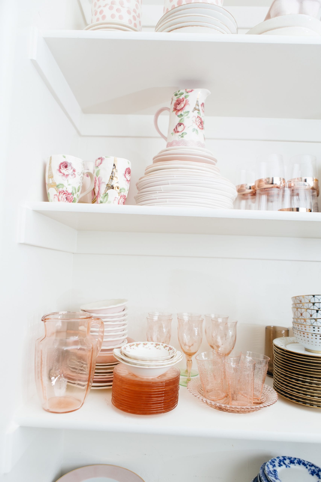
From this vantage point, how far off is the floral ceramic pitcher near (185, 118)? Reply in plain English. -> That's 1109 mm.
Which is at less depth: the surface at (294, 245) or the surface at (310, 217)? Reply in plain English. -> The surface at (310, 217) sits closer.
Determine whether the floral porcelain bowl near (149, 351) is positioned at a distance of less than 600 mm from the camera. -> No.
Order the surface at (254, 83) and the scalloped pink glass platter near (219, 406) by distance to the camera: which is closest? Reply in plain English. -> Closer: the scalloped pink glass platter near (219, 406)
